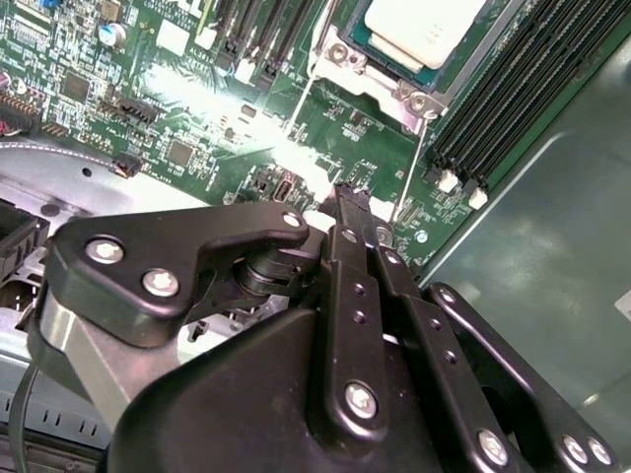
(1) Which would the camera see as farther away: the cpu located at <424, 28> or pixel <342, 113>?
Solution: Pixel <342, 113>.
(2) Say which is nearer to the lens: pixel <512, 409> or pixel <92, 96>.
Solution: Pixel <512, 409>.
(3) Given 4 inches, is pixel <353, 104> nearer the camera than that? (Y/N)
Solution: N.
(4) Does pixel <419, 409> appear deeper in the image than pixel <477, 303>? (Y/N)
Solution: N.
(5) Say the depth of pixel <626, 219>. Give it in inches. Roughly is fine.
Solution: 6 inches.
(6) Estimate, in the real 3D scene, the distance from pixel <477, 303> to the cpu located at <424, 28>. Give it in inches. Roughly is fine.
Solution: 5 inches.
